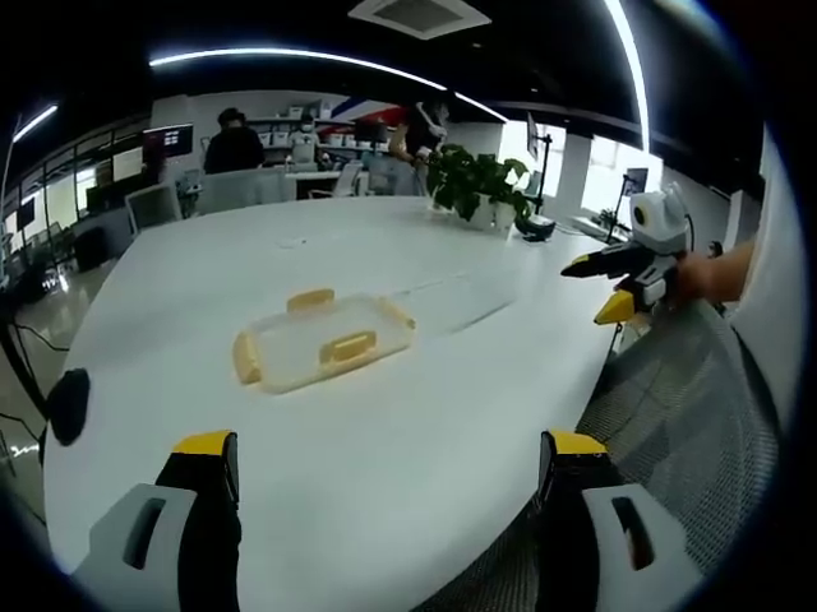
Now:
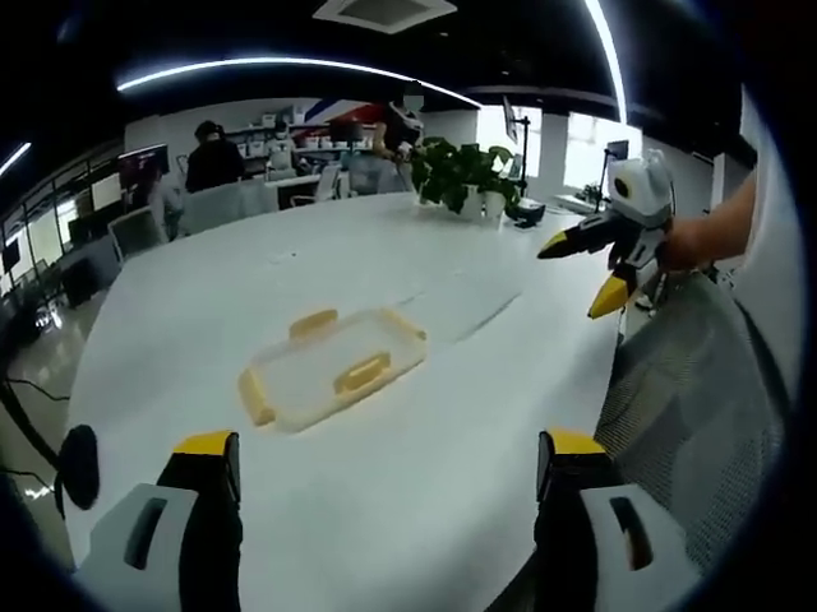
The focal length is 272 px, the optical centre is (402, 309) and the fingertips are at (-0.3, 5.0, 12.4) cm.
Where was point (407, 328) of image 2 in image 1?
[399, 316]
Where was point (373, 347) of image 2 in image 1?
[361, 326]
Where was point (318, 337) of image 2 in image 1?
[315, 314]
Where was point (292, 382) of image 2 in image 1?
[282, 350]
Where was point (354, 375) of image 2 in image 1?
[339, 347]
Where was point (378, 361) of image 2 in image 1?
[364, 339]
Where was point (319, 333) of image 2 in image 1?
[316, 310]
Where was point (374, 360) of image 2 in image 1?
[360, 337]
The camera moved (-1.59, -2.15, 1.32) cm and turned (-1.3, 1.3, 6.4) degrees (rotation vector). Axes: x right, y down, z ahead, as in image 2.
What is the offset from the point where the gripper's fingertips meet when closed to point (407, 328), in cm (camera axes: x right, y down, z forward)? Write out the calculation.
In image 1: (399, 316)
Lens distortion: small
With the camera's turn undone = (399, 316) rotated by (1.3, -1.3, -6.4) degrees = (393, 310)
Disparity in y = 310 - 328 = -18 px
Pixels from centre = 310 - 309 = 1 px
Depth = (focal length * move down - pixels from centre * move ahead) / disparity = (272 * (-2.15) - 1 * 1.32) / (-18) = (-584.8 - 1.32) / (-18) = -586.12 / (-18) = 32.6 cm
Right of the camera = (x - centre x) * depth / focal length = (407 - 402) * 32.6 / 272 = 0.6 cm
Down from the camera = (y - centre y) * depth / focal length = (328 - 309) * 32.6 / 272 = 2.3 cm
From the fingertips = (right, down, depth) - fingertips = (0.6, 2.3, 32.6) - (-0.3, 5.0, 12.4) = (0.9, -2.7, 20.2) cm
Between the fingers? no
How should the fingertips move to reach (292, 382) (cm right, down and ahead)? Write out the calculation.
In image 1: (282, 350)
Lens distortion: too large to triangulate
Depth by eye ~ 24.8 cm
Right of the camera ~ -11.0 cm
Down from the camera ~ 7.3 cm
From the fingertips = (right, down, depth) - fingertips = (-11.0, 7.3, 24.8) - (-0.3, 5.0, 12.4) = (-10.7, 2.3, 12.4) cm
Between the fingers? no
